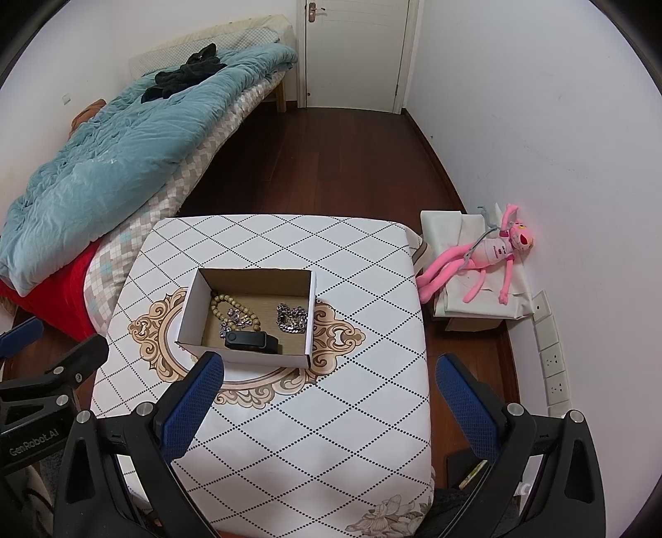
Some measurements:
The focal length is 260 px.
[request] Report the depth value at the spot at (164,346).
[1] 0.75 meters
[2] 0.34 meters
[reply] 2
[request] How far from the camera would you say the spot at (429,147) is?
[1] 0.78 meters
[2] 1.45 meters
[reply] 2
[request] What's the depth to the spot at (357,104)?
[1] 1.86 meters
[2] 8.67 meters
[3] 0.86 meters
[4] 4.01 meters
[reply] 1
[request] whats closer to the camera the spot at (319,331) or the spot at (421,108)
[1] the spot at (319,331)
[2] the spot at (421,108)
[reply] 1
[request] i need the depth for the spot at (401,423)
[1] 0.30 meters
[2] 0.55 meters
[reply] 1
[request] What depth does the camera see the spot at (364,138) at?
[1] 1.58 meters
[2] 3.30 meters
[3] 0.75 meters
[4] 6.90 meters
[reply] 1
